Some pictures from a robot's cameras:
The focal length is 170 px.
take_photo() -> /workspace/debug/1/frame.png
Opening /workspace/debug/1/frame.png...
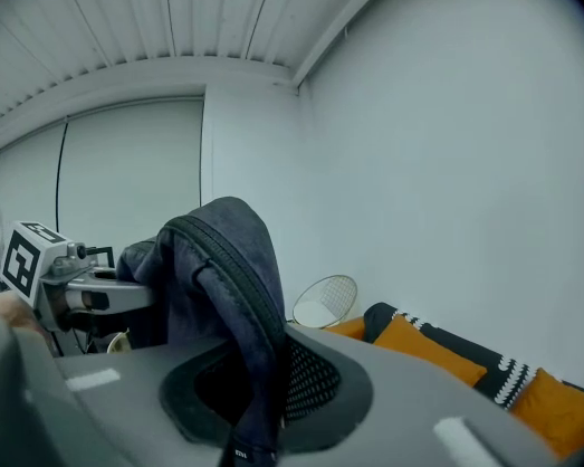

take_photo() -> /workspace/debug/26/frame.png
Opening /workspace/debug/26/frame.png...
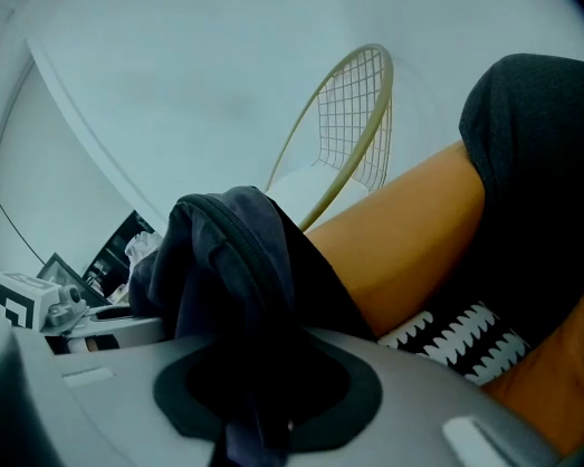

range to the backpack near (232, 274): 0.08m.
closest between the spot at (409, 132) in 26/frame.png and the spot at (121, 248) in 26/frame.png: The spot at (409, 132) in 26/frame.png.
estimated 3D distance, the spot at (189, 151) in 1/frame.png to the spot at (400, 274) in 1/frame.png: 2.16m.
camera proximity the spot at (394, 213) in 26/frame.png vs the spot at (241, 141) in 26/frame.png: The spot at (394, 213) in 26/frame.png.
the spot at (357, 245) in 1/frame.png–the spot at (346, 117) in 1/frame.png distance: 1.10m.
